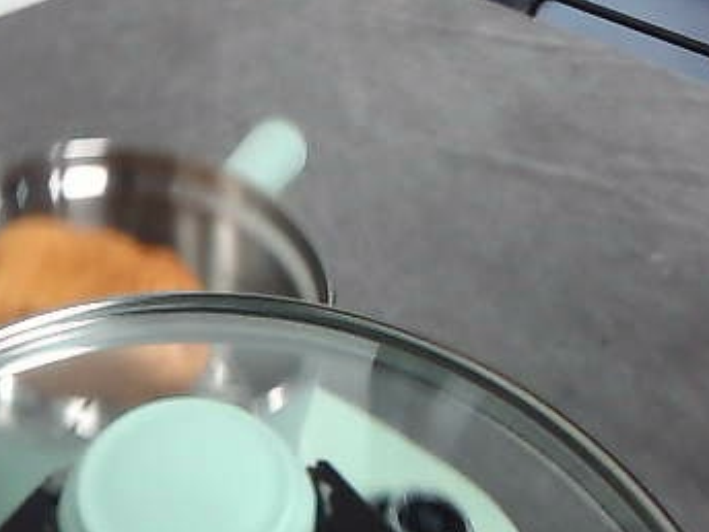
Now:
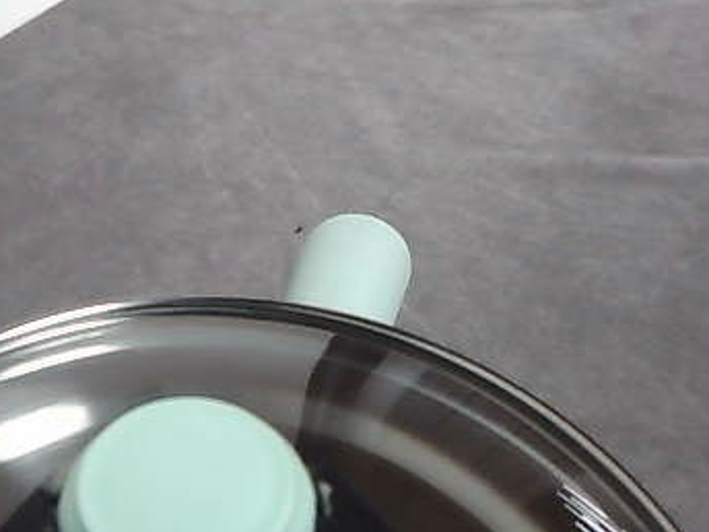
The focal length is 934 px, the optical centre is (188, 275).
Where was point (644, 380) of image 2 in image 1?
[467, 291]
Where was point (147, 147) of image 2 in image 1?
[182, 82]
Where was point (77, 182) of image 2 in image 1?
[126, 95]
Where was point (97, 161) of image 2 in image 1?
[144, 85]
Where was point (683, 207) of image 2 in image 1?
[545, 198]
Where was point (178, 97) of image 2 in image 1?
[214, 53]
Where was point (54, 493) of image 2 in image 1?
on the gripper
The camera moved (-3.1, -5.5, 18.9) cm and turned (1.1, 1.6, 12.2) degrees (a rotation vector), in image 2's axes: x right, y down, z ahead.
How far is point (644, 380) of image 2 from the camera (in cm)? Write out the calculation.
Same point in image 1: (467, 291)
Lens distortion: small
With the camera's turn undone = (467, 291) rotated by (-1.1, -1.6, -12.2) degrees = (438, 253)
Disparity in x = 438 - 644 = -206 px
Pixels from centre = 438 - 188 = 250 px
Depth = (focal length · move right - pixels from centre · move ahead) / disparity = (934 · (-3.1) - 250 · 18.9) / (-206) = (-2895.4 - 4725) / (-206) = -7620.4 / (-206) = 37.0 cm
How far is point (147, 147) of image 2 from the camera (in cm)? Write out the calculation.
Same point in image 1: (182, 82)
Lens distortion: small
With the camera's turn undone = (182, 82) rotated by (-1.1, -1.6, -12.2) degrees = (118, 109)
Disparity in y = 109 - 147 = -38 px
Pixels from centre = 109 - 275 = -166 px
Depth = (focal length · move down - pixels from centre · move ahead) / disparity = (934 · (-5.5) - (-166) · 18.9) / (-38) = (-5137 - (-3137.4)) / (-38) = -1999.6 / (-38) = 52.6 cm
